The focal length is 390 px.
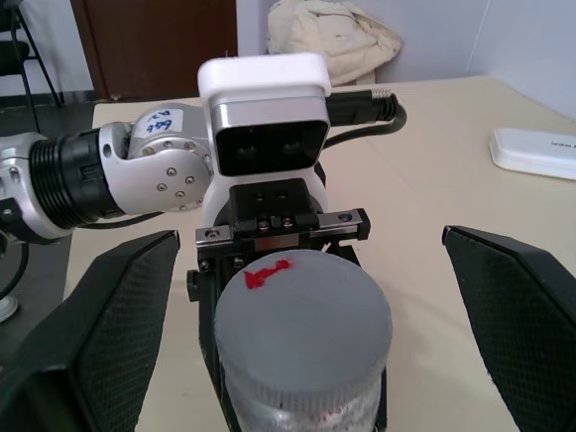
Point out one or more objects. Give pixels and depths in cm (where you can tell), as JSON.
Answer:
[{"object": "bench", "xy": [437, 178]}, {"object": "jar", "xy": [303, 406], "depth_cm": 9.0}, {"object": "lid", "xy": [303, 332], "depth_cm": 9.9}]

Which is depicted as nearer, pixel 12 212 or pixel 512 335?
pixel 512 335

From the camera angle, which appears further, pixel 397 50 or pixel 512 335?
pixel 397 50

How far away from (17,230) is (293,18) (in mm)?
1197

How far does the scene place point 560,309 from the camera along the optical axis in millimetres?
63

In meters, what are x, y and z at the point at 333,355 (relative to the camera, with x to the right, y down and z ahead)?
(0.011, 0.033, 0.095)

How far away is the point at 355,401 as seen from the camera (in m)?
0.10

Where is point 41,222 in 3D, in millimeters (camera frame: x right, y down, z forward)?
(-146, 4, 230)

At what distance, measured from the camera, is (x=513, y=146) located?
0.54 metres

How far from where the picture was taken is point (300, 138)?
0.482ft

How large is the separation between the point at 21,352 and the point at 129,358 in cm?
1.8

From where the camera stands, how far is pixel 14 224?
22.8 cm

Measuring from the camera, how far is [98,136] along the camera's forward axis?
0.23 meters

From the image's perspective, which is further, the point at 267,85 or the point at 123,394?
the point at 267,85

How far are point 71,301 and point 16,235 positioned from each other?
211mm

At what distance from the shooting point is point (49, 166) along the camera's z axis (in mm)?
224

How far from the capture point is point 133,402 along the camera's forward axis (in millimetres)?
73

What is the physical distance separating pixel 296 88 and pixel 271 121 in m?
0.01
